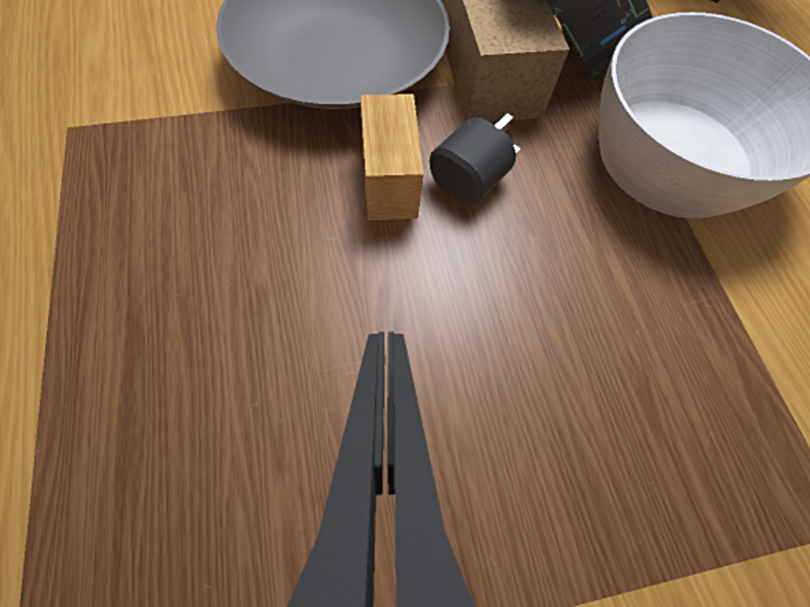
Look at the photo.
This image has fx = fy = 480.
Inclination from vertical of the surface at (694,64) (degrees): 18
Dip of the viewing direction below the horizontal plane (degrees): 64
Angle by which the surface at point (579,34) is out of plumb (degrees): 0
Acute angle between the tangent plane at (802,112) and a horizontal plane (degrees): 78
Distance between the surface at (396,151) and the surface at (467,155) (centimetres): 4
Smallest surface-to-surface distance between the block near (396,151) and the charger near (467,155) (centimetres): 1
